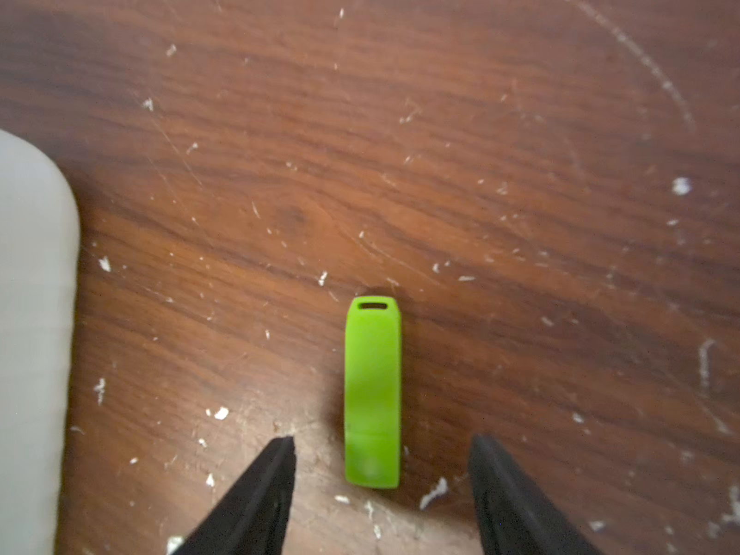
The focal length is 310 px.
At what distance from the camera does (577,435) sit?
101mm

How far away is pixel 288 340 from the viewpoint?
119mm

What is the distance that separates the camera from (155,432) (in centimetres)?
12.6

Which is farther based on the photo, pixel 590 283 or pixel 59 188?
pixel 59 188

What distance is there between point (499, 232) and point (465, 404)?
57 mm

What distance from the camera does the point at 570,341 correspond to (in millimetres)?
103

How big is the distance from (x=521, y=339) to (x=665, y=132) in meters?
0.079

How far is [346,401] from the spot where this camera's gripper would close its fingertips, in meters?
0.020

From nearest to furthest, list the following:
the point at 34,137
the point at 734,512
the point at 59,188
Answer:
the point at 734,512, the point at 59,188, the point at 34,137

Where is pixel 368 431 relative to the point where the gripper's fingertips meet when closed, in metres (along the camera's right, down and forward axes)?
(-0.004, -0.004, 0.009)

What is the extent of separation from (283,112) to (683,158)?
0.141 meters

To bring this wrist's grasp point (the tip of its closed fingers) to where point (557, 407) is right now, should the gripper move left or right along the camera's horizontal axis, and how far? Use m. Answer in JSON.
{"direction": "right", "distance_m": 0.057}

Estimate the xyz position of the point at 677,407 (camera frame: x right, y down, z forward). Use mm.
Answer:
(95, 37, 97)

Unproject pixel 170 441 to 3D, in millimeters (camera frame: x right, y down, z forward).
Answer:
(-80, 62, 124)

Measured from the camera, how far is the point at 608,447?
0.325ft

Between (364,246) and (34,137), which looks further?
(34,137)

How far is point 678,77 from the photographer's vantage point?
0.340ft

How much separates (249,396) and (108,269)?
0.083 metres

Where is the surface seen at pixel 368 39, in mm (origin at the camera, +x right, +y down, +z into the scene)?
(-1, -87, 123)

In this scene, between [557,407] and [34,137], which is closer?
[557,407]

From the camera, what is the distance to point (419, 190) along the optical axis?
115 millimetres

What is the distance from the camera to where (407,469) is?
108 millimetres

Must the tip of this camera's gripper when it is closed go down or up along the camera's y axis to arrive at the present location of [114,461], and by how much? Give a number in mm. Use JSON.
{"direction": "down", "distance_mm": 20}

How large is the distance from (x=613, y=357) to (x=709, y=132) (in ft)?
0.244

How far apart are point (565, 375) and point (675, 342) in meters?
0.034

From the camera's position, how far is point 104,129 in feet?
0.462

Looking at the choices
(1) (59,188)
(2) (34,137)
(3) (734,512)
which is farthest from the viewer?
(2) (34,137)
